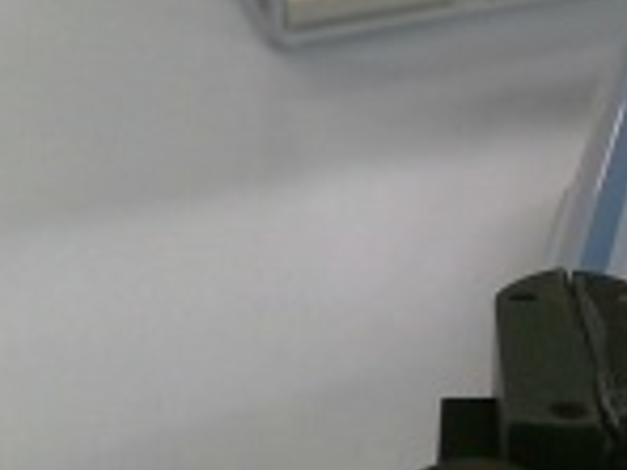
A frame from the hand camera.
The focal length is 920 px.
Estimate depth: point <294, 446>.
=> 17.9 cm
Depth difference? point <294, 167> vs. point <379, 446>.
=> 5.2 cm
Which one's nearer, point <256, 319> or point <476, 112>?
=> point <256, 319>
